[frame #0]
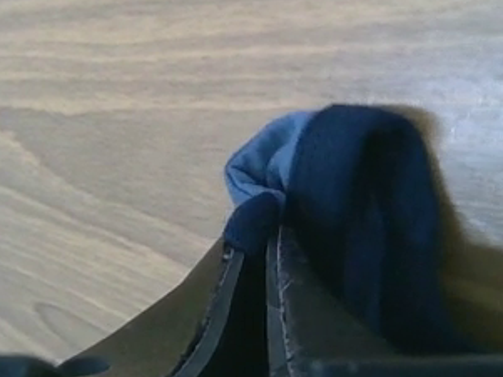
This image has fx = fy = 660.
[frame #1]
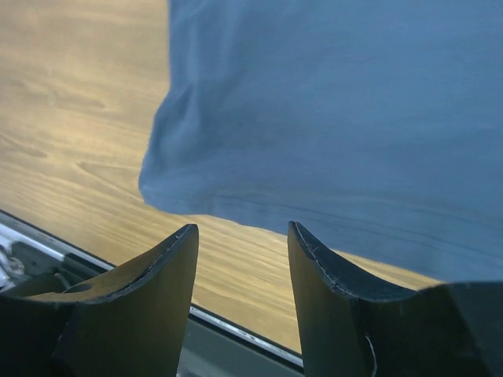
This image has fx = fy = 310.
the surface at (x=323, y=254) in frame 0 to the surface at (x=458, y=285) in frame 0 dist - 31 mm.
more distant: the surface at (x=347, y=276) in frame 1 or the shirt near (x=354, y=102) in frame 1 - The shirt near (x=354, y=102) in frame 1.
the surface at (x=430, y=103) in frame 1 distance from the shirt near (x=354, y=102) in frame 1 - 51 mm.
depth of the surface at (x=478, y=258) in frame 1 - 222 mm.
